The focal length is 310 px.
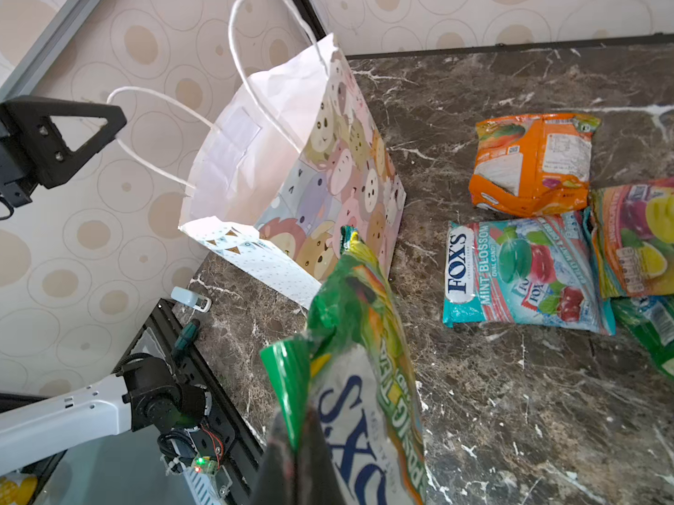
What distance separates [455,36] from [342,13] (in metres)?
0.260

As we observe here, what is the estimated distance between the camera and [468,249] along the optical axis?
1.312 ft

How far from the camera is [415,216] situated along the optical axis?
49.2cm

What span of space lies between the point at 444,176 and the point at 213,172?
34.2 cm

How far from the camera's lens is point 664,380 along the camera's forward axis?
12.30 inches

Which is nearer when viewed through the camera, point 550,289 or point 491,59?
point 550,289

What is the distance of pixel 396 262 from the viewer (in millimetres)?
474

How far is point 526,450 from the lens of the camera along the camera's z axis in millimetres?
330

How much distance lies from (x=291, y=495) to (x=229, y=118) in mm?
371

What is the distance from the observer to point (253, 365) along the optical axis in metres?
0.516

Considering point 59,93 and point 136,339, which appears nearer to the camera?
point 59,93

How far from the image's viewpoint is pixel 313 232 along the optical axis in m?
0.287

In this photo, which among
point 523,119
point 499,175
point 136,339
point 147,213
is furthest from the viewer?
point 136,339

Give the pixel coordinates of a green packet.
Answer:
(357,311)

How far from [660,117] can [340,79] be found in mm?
381

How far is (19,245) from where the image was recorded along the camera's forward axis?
0.493 m

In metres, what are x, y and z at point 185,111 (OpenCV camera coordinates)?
(-0.328, -0.285, 0.625)

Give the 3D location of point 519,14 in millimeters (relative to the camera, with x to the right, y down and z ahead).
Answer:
(285, -357, 532)
